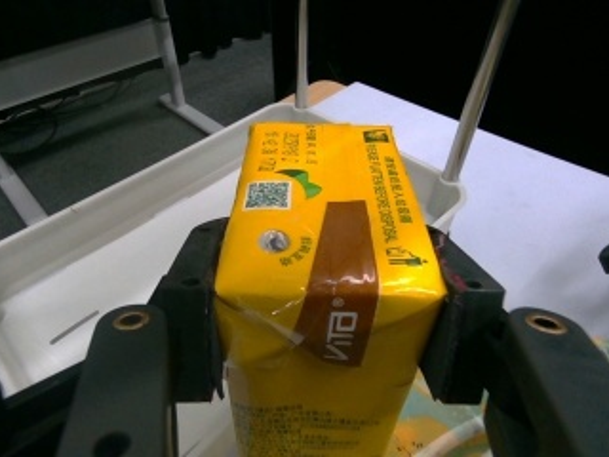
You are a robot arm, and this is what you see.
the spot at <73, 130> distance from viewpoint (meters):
1.66
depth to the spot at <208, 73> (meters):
2.06
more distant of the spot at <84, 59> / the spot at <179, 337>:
spot at <84, 59>
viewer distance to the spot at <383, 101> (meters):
0.56
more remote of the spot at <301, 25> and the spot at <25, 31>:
spot at <25, 31>
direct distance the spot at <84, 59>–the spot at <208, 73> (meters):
0.72
